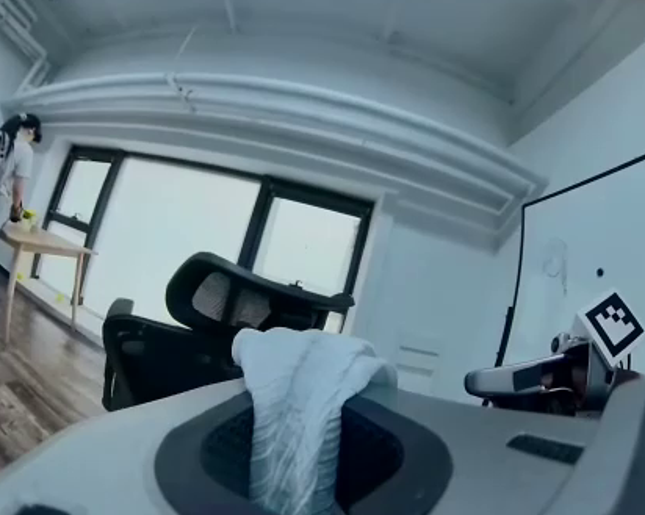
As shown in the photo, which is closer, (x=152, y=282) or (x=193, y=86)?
(x=193, y=86)

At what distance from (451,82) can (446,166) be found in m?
0.966

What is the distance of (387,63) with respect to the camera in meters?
1.674

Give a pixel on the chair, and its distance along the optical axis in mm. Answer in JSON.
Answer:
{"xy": [235, 309], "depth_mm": 359}

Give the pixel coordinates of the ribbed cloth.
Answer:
[304, 432]

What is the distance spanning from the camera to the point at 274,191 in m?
1.885

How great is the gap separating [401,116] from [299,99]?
0.574 metres

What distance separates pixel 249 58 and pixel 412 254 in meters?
2.067

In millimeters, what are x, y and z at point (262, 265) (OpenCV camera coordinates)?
(-486, 65, 1869)

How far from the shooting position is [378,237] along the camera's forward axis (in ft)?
5.383

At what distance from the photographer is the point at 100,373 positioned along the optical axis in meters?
1.085

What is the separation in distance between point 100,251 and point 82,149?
1.334 m

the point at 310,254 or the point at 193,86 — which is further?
the point at 310,254

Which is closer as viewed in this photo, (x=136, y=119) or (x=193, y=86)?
(x=193, y=86)

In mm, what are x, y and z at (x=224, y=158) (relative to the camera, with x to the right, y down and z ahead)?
(-770, -801, 1704)

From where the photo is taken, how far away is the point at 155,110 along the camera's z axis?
4.689ft

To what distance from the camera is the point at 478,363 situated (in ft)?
5.058

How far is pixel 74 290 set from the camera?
1.329 m

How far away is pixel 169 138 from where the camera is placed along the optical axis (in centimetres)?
158.7
